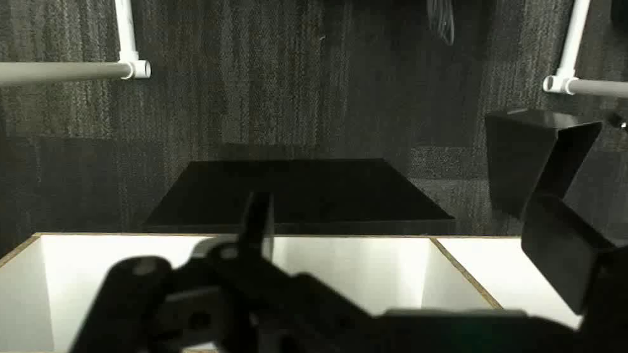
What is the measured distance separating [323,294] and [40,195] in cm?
128.7

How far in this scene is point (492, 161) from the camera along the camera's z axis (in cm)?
124.2

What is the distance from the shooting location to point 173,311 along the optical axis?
0.347ft

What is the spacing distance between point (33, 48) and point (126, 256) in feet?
2.234

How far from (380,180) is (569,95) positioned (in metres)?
0.633

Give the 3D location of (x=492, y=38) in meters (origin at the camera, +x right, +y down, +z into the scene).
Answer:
(0.454, -0.351, 1.189)

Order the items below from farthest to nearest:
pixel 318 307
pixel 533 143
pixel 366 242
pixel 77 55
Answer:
1. pixel 77 55
2. pixel 533 143
3. pixel 366 242
4. pixel 318 307

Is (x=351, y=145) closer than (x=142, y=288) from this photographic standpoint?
No

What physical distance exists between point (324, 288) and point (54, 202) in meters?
1.277

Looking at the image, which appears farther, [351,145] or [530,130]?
[351,145]

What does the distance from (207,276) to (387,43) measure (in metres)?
1.132

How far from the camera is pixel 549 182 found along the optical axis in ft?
3.714

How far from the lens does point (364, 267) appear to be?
29.41 inches

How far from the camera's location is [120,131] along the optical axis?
115.4cm

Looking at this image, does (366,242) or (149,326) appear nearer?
(149,326)

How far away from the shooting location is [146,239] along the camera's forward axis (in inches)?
27.57

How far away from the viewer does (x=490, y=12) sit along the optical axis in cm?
117.3

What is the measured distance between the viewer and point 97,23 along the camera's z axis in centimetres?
108.5

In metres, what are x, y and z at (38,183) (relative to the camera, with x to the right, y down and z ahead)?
(-0.693, 0.017, 1.166)

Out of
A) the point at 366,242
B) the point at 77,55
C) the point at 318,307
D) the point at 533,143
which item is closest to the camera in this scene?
the point at 318,307

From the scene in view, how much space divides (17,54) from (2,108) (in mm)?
137

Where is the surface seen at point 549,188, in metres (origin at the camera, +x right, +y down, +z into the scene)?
(0.575, 0.030, 1.139)

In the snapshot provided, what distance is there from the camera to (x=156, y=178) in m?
1.191
